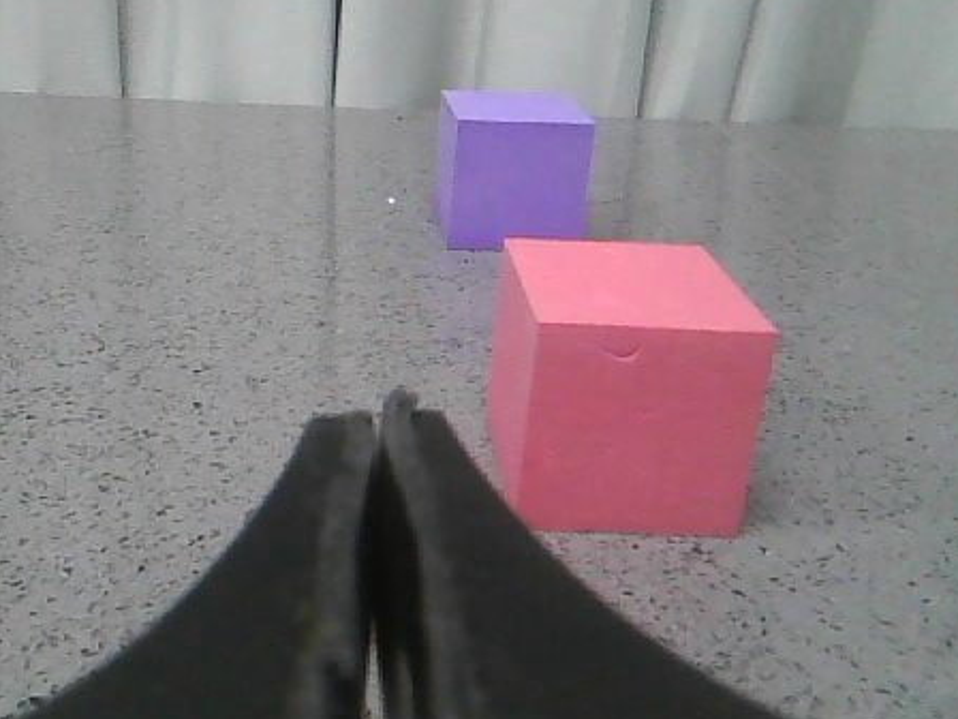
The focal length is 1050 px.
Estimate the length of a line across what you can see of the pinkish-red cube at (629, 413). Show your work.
Actual span ≈ 8.1 cm
Opposite edges: (623, 531), (639, 244)
Span in the image = sqrt((639 - 623)^2 + (531 - 244)^2) = 287 px
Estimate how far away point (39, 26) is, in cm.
68.9
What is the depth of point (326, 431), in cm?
11.1
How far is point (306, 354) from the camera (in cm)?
36.6
